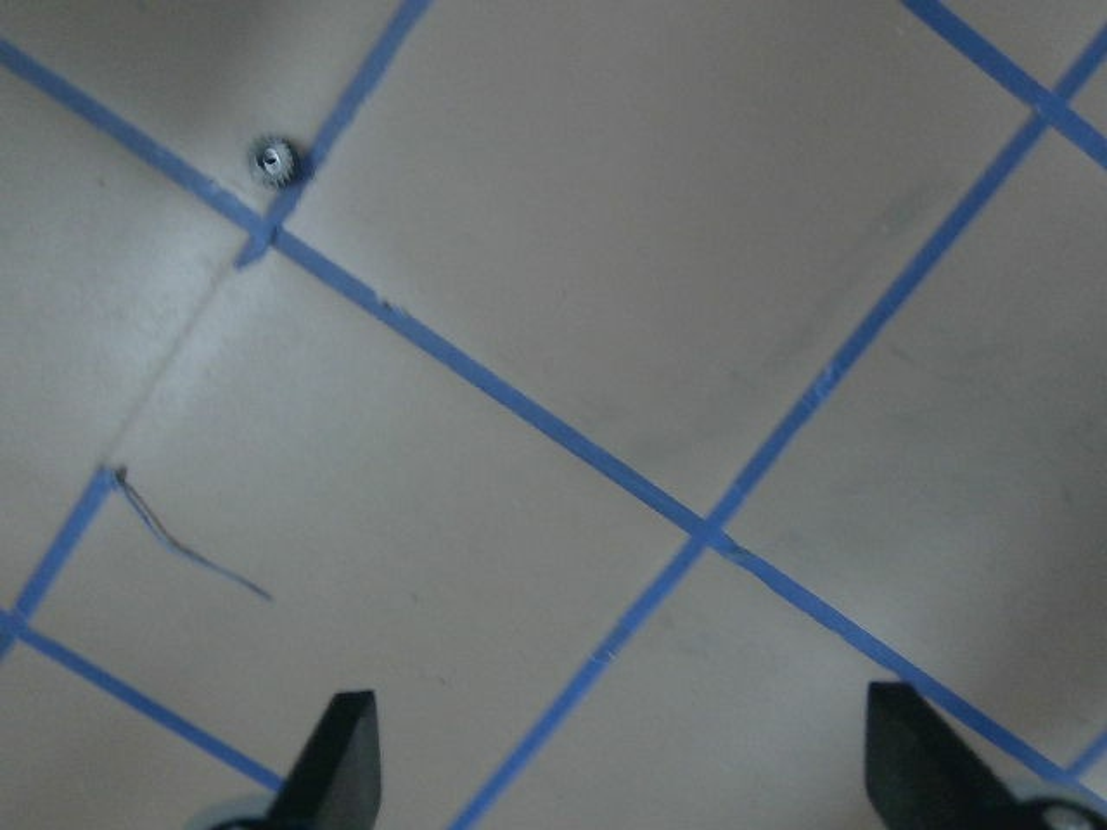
For my lab report, what is the width of the small black toothed gear? Tell me briefly. -> That'd be about 0.8 inches.
Please report the distance between the lens and the small black toothed gear. Tell me briefly. -> It's about 13.7 inches away.
